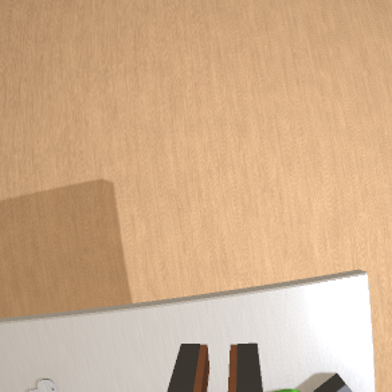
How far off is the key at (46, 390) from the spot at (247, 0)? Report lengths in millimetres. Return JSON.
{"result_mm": 1337}
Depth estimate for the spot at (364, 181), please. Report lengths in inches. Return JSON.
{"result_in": 45.5}
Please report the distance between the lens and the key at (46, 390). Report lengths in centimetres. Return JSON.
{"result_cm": 35.1}
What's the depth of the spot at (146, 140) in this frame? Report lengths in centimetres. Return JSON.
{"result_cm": 122.1}
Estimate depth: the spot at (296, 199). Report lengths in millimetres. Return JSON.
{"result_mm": 1168}
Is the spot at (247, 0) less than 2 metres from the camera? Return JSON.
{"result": true}
